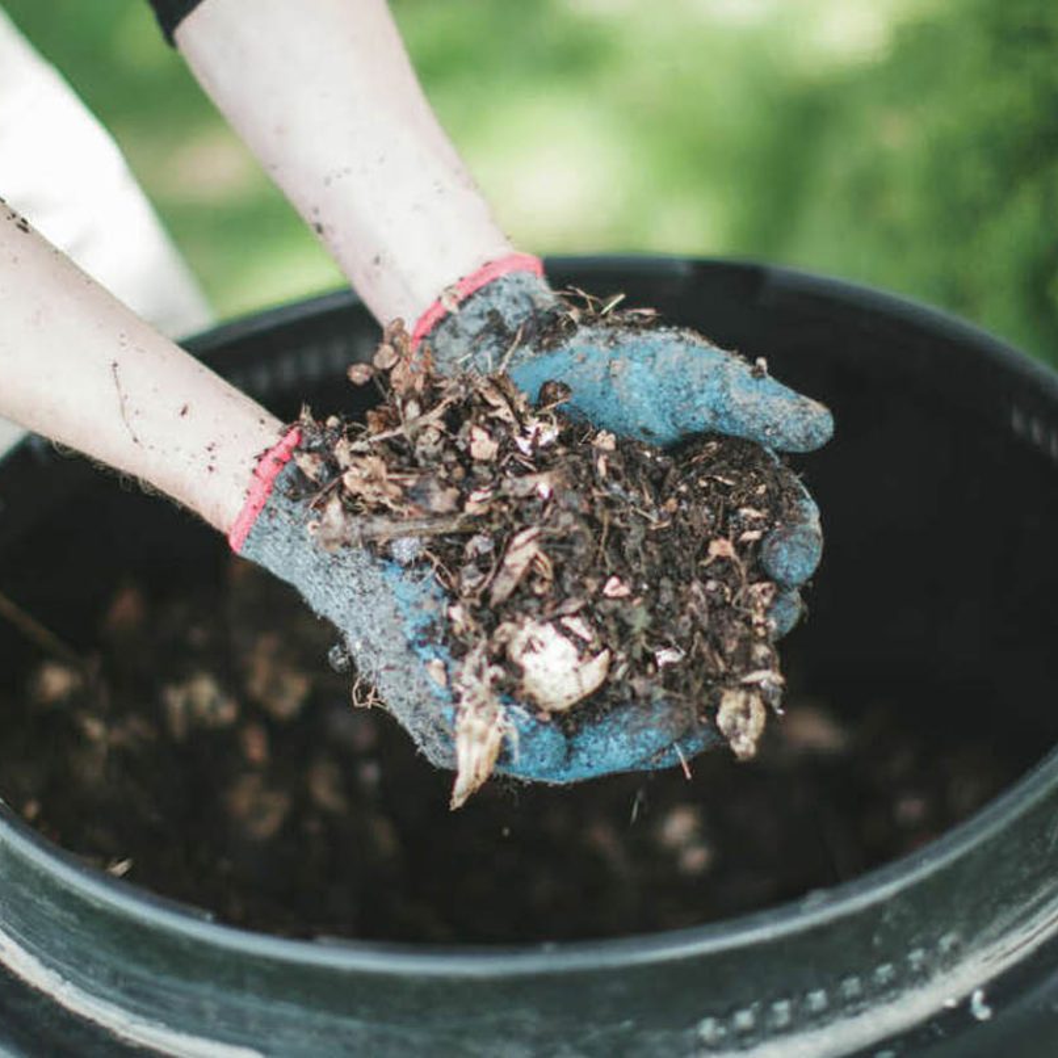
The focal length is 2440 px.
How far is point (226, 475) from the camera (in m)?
0.961
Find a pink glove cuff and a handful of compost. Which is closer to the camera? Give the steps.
Pink glove cuff: pixel (470, 286), depth ≈ 104.9 cm
Handful of compost: pixel (553, 537), depth ≈ 93.6 cm
Comparison: 93.6 < 104.9
Closer: handful of compost
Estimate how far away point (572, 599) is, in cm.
92.6
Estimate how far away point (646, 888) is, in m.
1.326
